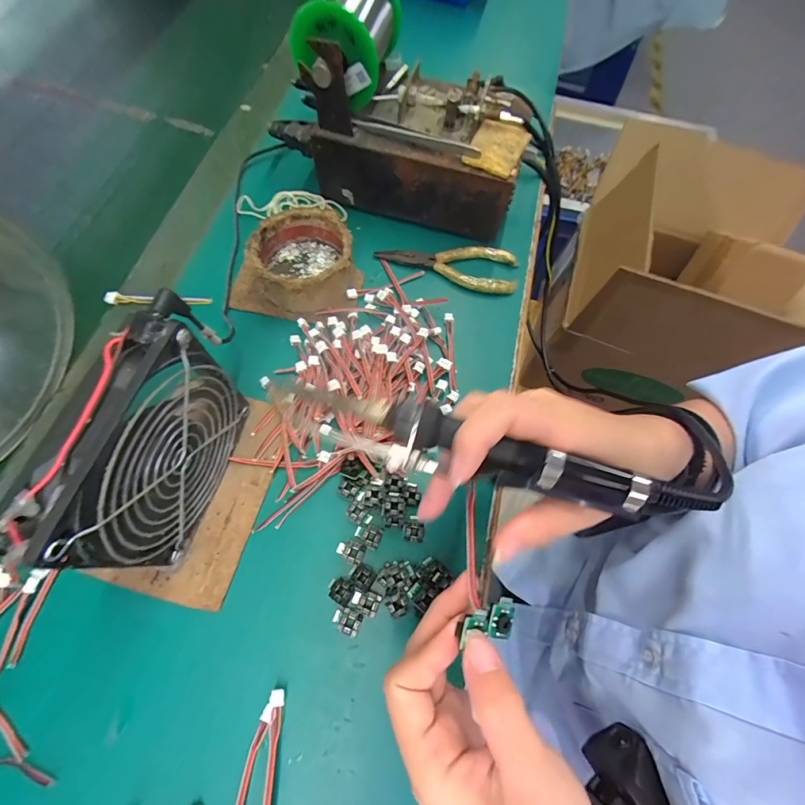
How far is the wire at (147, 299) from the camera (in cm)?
33.4
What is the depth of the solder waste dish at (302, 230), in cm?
33.4
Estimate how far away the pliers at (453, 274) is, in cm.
36.3
